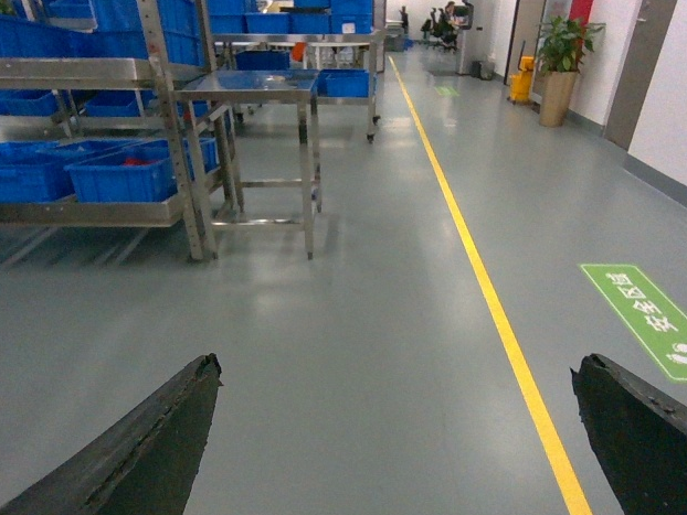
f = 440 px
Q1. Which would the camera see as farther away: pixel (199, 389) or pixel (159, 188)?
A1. Pixel (159, 188).

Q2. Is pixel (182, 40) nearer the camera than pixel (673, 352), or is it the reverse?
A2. Pixel (673, 352).

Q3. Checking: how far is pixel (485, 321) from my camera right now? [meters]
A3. 1.71 meters.

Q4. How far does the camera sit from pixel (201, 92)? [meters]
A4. 1.77 meters.

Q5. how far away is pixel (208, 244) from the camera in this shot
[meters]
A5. 2.13 meters.

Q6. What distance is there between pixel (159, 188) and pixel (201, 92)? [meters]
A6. 0.44 meters.

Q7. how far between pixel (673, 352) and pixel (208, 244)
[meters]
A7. 1.96 meters.

